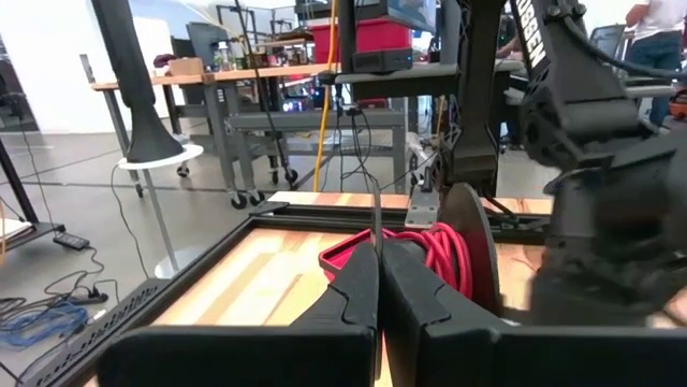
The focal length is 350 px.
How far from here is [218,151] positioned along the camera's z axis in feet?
8.322

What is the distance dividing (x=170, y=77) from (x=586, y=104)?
253.9 centimetres

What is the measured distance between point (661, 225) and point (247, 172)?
2.579 meters

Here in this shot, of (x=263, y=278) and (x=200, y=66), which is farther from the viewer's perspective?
(x=200, y=66)

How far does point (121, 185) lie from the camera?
11.033 feet

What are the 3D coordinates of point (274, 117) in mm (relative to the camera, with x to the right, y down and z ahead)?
(-493, -542, 2383)

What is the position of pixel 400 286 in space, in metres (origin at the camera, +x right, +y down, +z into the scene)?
(0.012, 0.019, 0.075)

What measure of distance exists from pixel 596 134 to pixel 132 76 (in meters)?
1.813

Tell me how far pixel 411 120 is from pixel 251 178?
1261mm

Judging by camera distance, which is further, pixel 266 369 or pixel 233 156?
pixel 233 156

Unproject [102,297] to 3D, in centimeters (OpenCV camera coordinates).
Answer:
(-120.0, 49.3, 169.4)

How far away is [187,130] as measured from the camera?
3.202 metres

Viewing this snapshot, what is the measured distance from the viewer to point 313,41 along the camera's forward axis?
79.06 inches

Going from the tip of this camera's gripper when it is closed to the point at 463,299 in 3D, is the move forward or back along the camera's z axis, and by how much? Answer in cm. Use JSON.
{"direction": "back", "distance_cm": 4.2}

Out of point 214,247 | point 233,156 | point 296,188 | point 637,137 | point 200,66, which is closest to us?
point 637,137

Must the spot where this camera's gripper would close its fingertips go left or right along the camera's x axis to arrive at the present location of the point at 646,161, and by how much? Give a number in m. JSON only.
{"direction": "right", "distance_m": 0.170}

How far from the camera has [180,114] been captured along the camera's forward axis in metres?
3.099

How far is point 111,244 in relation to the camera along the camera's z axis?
223.1 centimetres

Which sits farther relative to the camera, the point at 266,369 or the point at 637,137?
the point at 637,137

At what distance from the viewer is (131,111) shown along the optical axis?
5.302ft

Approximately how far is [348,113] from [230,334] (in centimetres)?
98.2

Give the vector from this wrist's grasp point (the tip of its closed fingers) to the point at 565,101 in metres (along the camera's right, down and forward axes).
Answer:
(0.159, -0.093, 0.157)

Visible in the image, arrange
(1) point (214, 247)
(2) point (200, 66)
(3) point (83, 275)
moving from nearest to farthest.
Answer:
(1) point (214, 247) → (3) point (83, 275) → (2) point (200, 66)

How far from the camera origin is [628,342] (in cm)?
3.4

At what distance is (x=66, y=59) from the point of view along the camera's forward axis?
4278 millimetres

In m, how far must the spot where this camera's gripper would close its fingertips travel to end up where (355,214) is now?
0.534

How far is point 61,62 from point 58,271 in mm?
3636
